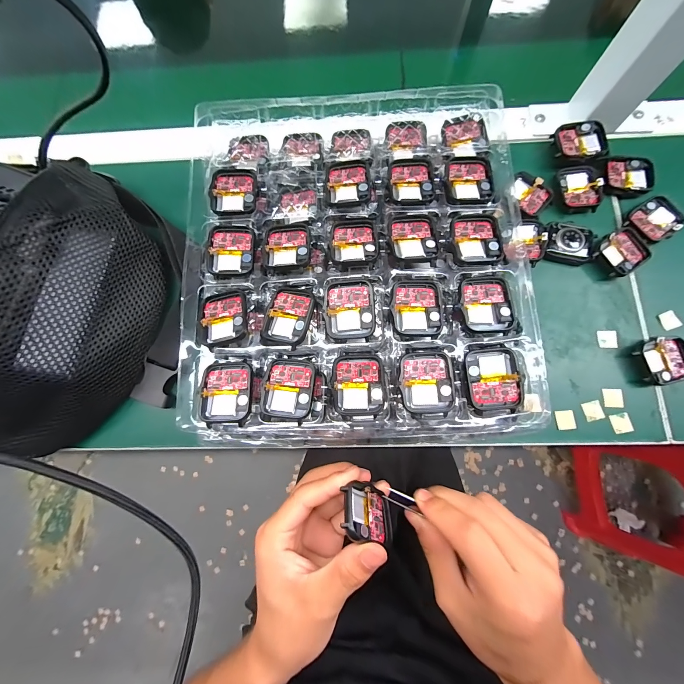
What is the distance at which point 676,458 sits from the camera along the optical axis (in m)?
0.640

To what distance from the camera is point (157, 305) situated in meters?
0.269

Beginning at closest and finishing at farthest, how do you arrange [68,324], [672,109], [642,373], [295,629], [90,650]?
1. [295,629]
2. [68,324]
3. [642,373]
4. [672,109]
5. [90,650]

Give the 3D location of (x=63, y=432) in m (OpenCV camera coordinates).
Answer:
(-0.235, 0.076, 0.243)

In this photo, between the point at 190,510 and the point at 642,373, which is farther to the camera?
the point at 190,510

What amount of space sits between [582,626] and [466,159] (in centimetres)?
130.6

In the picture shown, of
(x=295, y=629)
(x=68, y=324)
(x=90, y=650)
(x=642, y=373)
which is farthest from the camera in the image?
(x=90, y=650)

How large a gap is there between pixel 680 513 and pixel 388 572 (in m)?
1.137

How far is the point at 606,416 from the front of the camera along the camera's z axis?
243mm

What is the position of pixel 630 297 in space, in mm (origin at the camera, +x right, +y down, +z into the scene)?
(260, -40, 260)

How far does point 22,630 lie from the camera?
0.826 meters

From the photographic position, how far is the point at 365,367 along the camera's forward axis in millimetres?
210

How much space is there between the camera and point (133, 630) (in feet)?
2.752

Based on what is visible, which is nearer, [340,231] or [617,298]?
[340,231]

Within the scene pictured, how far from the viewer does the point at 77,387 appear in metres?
0.229

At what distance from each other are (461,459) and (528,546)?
0.810 meters

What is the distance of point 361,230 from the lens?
234 millimetres

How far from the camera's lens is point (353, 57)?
348 millimetres

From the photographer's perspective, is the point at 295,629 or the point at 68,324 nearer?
the point at 295,629

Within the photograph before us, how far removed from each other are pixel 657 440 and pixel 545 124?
0.316m

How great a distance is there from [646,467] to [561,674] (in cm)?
114.9

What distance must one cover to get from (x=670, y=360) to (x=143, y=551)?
4.166 feet

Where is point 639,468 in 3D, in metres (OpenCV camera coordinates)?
(0.972, 0.414, 0.940)
